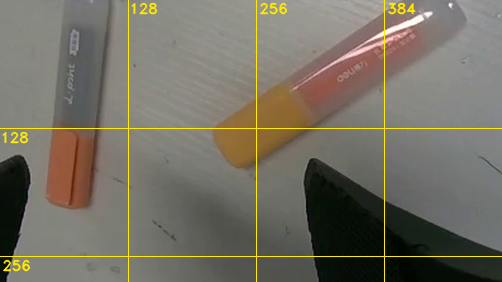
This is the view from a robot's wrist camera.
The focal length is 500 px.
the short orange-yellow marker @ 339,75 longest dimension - 117 millimeters
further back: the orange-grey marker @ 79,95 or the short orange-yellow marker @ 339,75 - The orange-grey marker
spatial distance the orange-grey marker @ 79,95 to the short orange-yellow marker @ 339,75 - 129 millimeters
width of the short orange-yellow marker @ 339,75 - 25 millimeters
